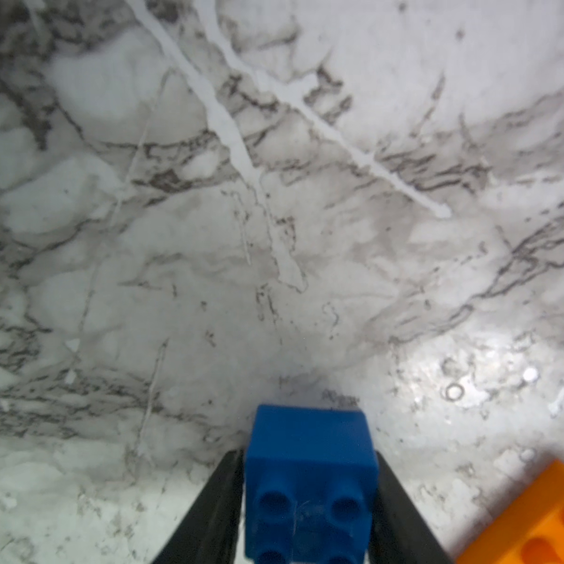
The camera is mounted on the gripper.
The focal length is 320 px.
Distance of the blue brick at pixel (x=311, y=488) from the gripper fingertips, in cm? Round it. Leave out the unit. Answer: 3
